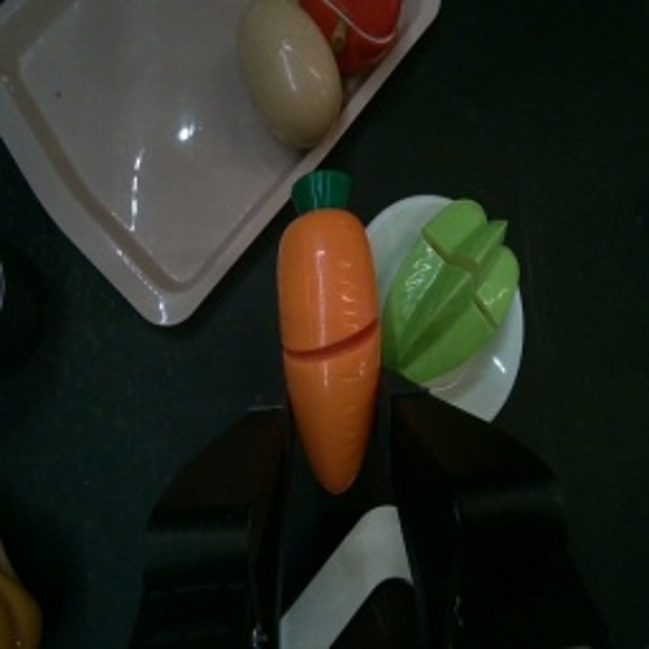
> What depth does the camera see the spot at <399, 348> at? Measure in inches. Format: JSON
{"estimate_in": 7.3}
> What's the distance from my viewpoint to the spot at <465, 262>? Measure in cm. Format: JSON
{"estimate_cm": 17.7}
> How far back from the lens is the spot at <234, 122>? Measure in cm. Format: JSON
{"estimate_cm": 21.6}
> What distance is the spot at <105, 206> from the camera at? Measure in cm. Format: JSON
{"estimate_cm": 20.2}
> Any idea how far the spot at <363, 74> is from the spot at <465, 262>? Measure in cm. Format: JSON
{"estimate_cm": 10.6}
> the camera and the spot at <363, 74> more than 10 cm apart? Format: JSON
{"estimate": true}
